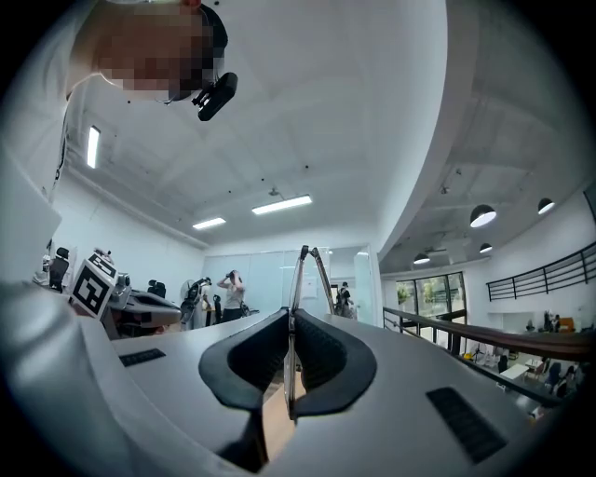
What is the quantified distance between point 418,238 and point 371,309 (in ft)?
13.49

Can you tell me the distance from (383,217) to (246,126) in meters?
2.91

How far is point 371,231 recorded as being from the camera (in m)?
3.02

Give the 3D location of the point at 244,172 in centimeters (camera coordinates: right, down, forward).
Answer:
(-119.8, -151.3, 292.0)

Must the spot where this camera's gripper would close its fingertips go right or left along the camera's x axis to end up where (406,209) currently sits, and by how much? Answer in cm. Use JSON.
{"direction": "right", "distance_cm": 125.0}

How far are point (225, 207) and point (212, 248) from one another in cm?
178.9

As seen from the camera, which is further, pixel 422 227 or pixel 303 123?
pixel 422 227

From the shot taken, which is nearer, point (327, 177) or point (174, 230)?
point (327, 177)

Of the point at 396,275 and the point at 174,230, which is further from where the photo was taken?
the point at 396,275

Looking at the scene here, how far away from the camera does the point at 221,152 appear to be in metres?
2.41

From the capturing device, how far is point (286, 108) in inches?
67.49

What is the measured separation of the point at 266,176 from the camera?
3.01 metres

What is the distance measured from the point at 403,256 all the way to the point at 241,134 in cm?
630.9

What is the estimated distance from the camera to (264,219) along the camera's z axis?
4.20 metres

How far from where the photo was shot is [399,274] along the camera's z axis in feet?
15.22

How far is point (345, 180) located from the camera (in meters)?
2.84

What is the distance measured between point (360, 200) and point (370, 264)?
63.74 inches

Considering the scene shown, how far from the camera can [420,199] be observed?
117.0cm

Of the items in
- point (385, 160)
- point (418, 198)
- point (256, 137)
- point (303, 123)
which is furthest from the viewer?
point (256, 137)

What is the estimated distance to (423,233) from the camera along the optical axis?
4.25 meters

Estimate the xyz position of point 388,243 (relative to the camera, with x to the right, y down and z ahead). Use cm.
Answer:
(164.4, 7.5, 227.8)

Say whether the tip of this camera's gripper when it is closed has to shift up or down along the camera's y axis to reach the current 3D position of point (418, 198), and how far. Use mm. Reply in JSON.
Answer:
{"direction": "up", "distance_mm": 473}

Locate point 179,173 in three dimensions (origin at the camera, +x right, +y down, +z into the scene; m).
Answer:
(-3.025, -1.686, 2.799)

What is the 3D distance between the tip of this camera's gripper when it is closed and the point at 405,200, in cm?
174.3

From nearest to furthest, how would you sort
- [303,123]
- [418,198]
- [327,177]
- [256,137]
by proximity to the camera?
[418,198]
[303,123]
[256,137]
[327,177]

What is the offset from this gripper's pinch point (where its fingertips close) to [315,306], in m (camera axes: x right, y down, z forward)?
(0.396, 1.396, 2.781)

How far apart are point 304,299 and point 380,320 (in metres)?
1.63
